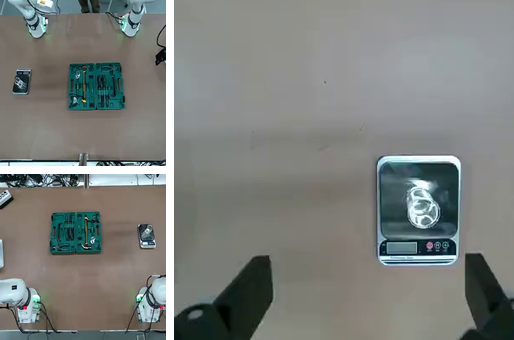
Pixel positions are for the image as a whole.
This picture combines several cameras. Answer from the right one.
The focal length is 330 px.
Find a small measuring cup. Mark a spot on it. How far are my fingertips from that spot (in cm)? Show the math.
Where the fingertips would meet: at (371, 256), depth ≈ 15.6 cm
Small measuring cup: at (421, 205), depth ≈ 56.9 cm
Forward = object depth − fingertip depth = 56.9 − 15.6 = 41.3 cm
Right of the fingertips ≈ 6.3 cm
Down from the fingertips ≈ 5.6 cm
Straight-line distance = √(forward² + right² + down²) = √(41.3² + 6.3² + 5.6²) = 42.2 cm
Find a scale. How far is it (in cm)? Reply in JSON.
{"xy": [419, 249], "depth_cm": 59.1}
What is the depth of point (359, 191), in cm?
59.4
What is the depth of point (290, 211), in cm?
59.5
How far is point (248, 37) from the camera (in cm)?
55.2
